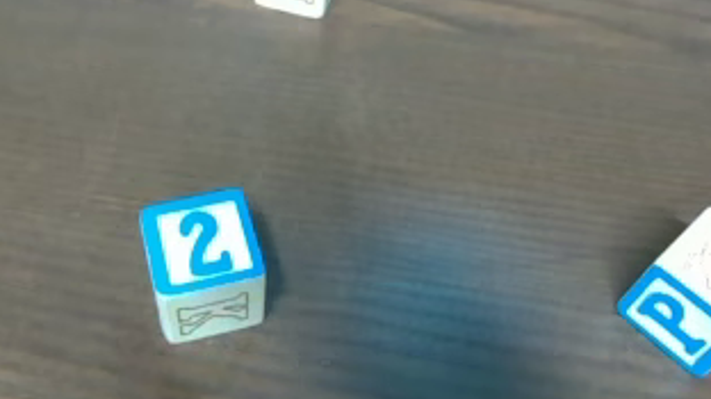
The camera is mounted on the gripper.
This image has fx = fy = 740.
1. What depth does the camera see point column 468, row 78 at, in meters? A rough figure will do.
I'd estimate 0.29 m.
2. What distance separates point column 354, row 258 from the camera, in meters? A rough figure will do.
Maybe 0.24 m.
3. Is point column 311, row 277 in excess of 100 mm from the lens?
yes
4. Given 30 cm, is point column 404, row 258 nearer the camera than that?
yes
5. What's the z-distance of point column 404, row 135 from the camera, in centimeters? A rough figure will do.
Somewhere near 27 cm.
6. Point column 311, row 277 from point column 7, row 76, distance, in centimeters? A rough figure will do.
Somewhere around 14 cm.
